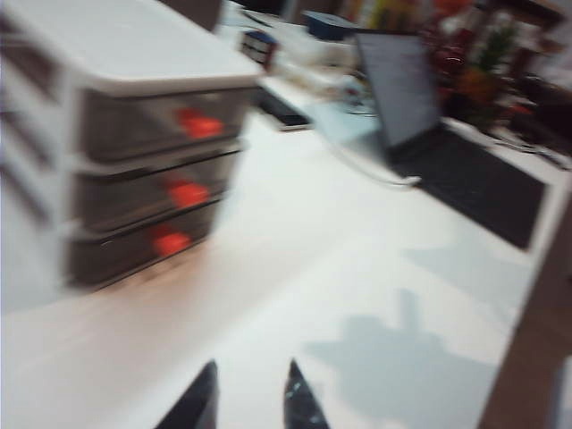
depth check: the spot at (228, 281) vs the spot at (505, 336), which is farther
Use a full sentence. Of the spot at (228, 281) and the spot at (505, 336), the one sitting further away is the spot at (505, 336).
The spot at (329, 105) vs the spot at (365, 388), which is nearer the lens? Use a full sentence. Between the spot at (329, 105) and the spot at (365, 388), the one closer to the camera is the spot at (365, 388).
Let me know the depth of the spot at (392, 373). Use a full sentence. From the viewpoint of this photo, the spot at (392, 373) is 31.7 cm away.
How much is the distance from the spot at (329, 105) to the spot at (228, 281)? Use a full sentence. The straight-line distance between the spot at (329, 105) and the spot at (228, 281) is 51.7 cm.
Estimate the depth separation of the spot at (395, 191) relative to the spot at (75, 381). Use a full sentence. How much farther the spot at (395, 191) is than the spot at (75, 381) from the camera: 33.1 cm.
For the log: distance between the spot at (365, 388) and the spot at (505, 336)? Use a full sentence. The segment joining the spot at (365, 388) and the spot at (505, 336) has a length of 18.0 cm.
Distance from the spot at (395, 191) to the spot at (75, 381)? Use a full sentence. The actual distance between the spot at (75, 381) and the spot at (395, 191) is close to 44.8 cm.
